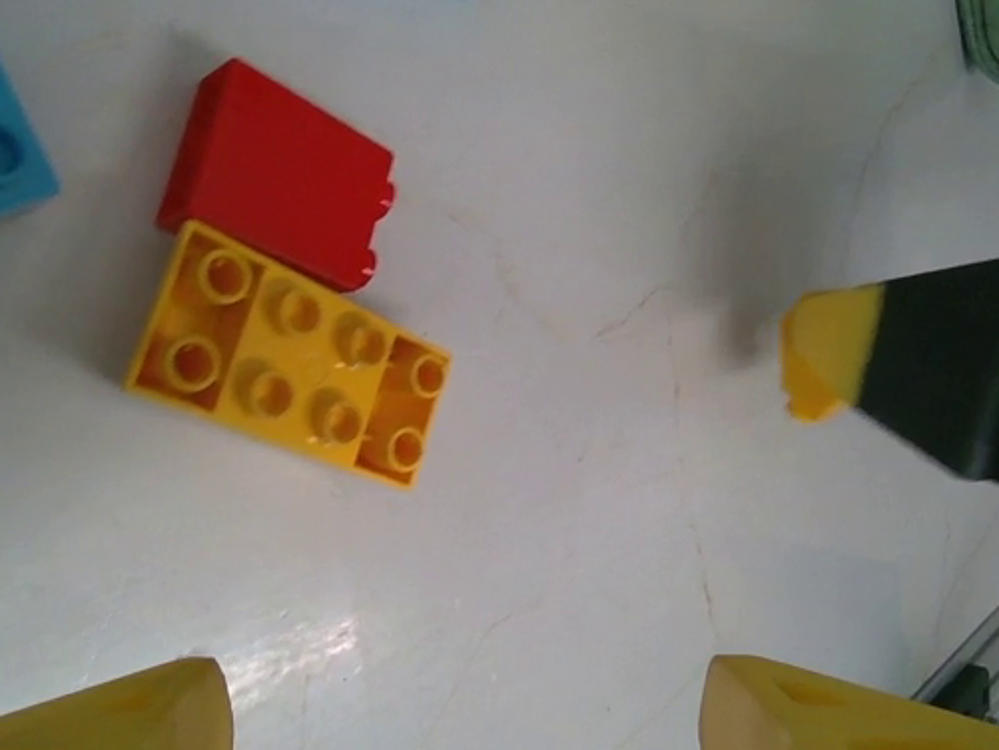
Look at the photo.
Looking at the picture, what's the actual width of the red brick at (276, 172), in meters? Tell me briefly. The red brick at (276, 172) is roughly 0.042 meters across.
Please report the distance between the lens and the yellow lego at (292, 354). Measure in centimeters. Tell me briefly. Seen from the camera, the yellow lego at (292, 354) lies at a depth of 14.7 centimeters.
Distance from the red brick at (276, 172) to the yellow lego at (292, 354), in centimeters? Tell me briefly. The yellow lego at (292, 354) and the red brick at (276, 172) are 3.4 centimeters apart.
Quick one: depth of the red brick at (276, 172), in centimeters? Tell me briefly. From the lens, the red brick at (276, 172) is about 14.8 centimeters away.
